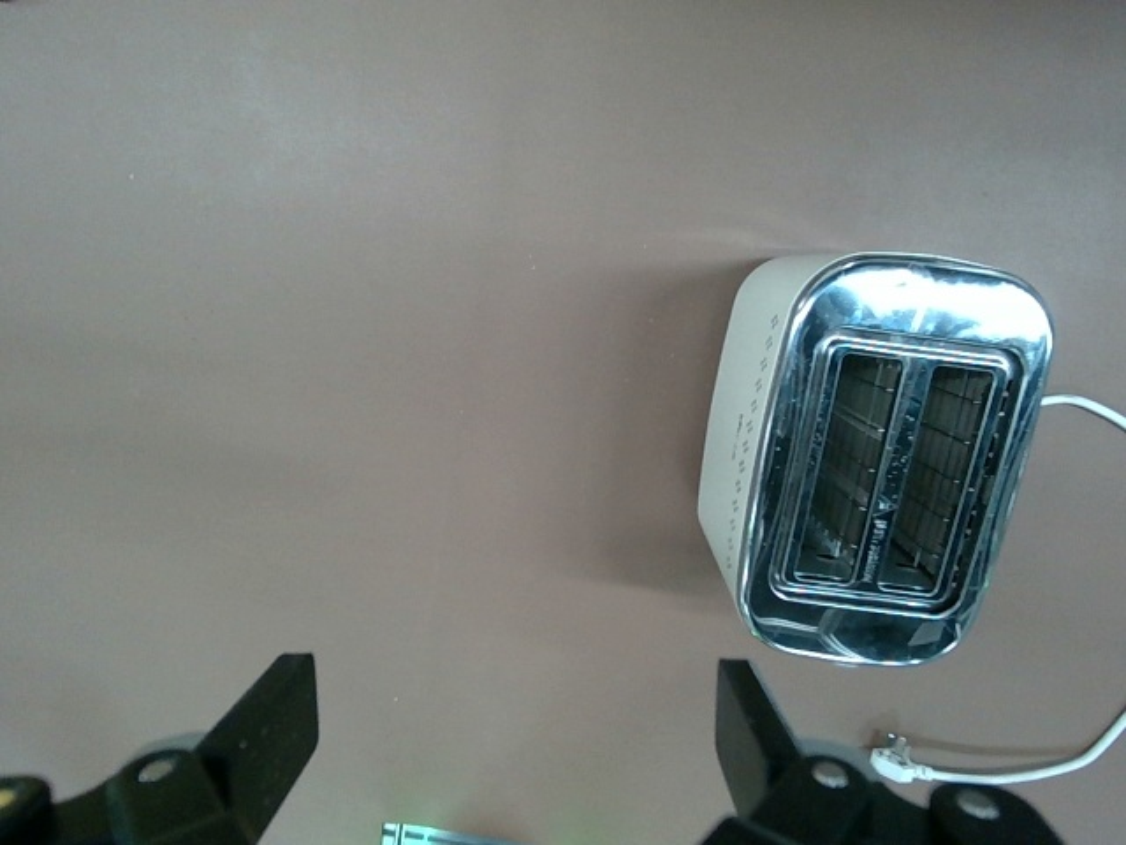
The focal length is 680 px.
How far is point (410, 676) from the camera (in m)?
0.644
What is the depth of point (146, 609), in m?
0.635
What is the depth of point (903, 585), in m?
0.421
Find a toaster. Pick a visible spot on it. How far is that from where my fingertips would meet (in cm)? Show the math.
Where the fingertips would meet: pixel (522, 673), depth ≈ 16.4 cm
Toaster: pixel (882, 377), depth ≈ 41.1 cm
Forward = object depth - fingertip depth = 41.1 - 16.4 = 24.7 cm
Right of the fingertips ≈ 20.2 cm
Down from the fingertips ≈ -8.9 cm
Distance = √(forward² + right² + down²) = √(24.7² + 20.2² + (-8.9)²) = 33.1 cm
